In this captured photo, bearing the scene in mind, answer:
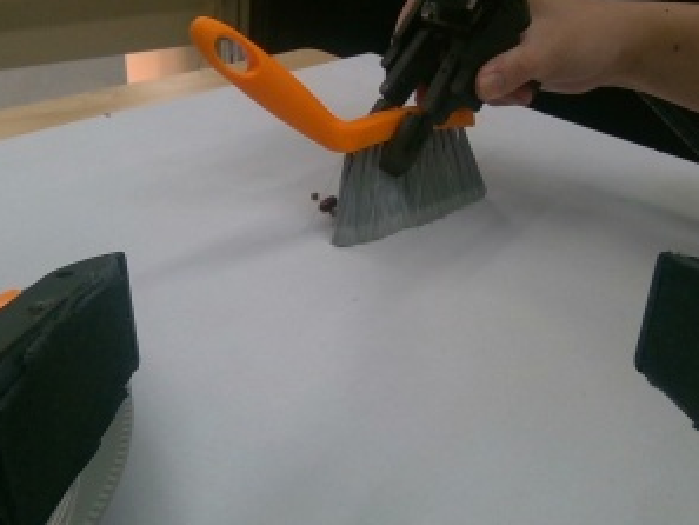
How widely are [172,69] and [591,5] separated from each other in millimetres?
1750

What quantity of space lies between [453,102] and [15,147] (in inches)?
12.14

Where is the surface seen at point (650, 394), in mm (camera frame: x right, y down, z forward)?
(150, 66, 259)

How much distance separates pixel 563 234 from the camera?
1.233 ft

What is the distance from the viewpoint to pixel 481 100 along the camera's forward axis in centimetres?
32.1

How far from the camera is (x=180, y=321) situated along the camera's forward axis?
248 millimetres

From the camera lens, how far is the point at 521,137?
51.9 centimetres

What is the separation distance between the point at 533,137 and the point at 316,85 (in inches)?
9.30

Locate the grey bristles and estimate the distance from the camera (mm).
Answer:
[408, 191], 350 mm

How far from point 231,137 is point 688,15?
33.1cm

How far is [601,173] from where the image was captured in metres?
0.474

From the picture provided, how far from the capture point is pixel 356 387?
0.233 m

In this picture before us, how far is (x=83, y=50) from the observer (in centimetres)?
148.3

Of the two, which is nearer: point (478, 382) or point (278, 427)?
point (278, 427)

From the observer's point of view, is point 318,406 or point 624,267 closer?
point 318,406

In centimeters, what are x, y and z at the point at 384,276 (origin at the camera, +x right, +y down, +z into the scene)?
(2.1, 0.8, 30.3)

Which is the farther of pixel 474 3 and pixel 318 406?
pixel 474 3

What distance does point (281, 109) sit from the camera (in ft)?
0.913
